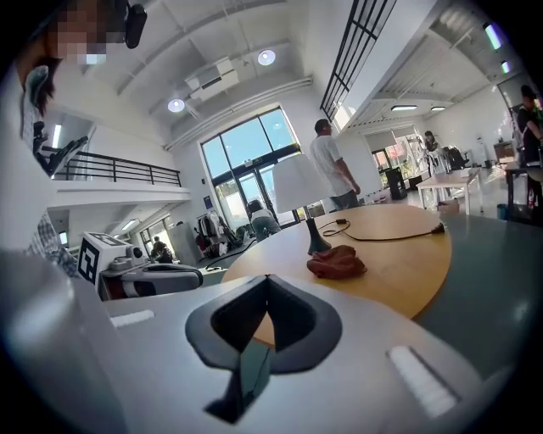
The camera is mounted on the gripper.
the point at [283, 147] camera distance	12.9ft
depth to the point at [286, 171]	1.3ft
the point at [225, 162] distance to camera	13.7ft
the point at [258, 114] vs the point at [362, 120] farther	The point at [258, 114]
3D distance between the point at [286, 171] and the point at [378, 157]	15.6ft
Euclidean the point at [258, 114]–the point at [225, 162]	6.9ft
